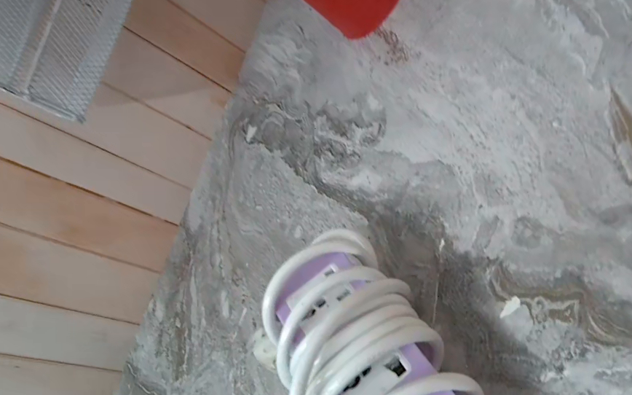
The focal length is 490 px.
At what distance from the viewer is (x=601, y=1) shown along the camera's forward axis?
0.810 ft

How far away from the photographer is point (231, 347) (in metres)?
0.43

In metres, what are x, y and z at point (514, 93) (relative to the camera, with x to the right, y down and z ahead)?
(0.115, -0.056, 0.274)

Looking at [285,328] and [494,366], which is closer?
[494,366]

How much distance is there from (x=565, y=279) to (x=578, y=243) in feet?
0.06

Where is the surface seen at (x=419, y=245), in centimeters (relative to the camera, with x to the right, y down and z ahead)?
(6.4, 2.8, 29.4)

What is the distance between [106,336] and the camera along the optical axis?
664mm

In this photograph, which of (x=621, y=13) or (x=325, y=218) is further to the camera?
(x=325, y=218)

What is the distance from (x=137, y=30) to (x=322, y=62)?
0.866ft

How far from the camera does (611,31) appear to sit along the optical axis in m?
0.23

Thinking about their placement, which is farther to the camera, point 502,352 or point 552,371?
point 502,352

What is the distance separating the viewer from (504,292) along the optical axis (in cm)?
23.3

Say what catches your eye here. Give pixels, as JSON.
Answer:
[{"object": "white cord", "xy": [343, 344]}]

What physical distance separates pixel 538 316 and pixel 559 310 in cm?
1.1

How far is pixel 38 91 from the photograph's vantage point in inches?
20.99

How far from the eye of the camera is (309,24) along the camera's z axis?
0.53 m

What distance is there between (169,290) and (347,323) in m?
0.40

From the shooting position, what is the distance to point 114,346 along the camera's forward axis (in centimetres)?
66.9
